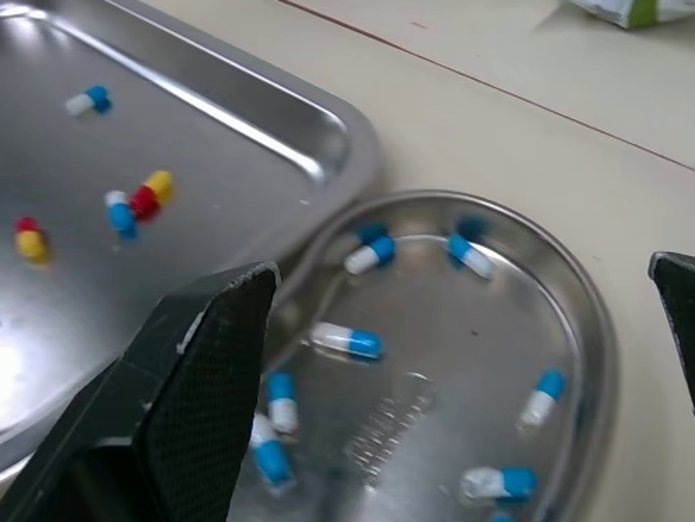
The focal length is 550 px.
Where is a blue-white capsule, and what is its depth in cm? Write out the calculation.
Pixel: (360, 343)
Edges: (312, 331), (380, 348)
Size in pixels = √((380 - 312)² + (348 - 331)²) = 70 px
Physical size ≈ 2.4 cm
Depth = focal length · physical size / size in pixels = 550 · 2.4 / 70 = 18.9 cm
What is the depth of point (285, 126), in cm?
25.6
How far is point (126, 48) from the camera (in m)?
0.30
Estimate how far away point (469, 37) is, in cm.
33.4
